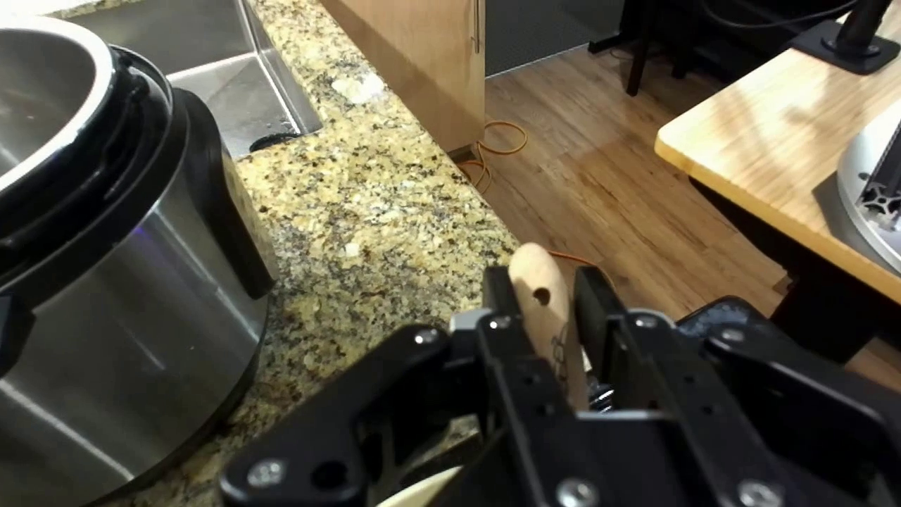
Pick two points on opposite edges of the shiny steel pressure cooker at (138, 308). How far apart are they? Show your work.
True size ≈ 23.9 cm
Opposite edges: (138, 55), (138, 477)
Size in the image = 477 - 55 = 422 px
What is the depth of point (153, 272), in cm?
24.2
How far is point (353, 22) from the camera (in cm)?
127.2
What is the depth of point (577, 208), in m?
1.676
